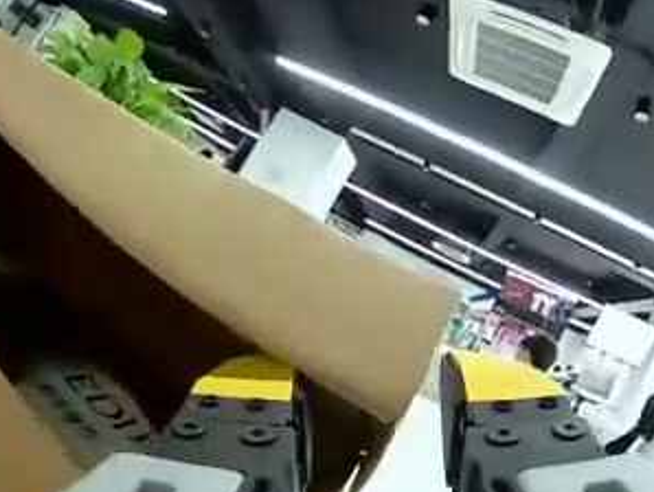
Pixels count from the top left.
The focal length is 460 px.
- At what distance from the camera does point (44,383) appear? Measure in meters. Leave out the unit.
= 0.17
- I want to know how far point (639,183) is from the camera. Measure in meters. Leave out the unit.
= 3.16
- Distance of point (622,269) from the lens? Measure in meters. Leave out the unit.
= 4.82
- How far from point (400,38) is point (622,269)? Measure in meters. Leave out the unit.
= 3.97
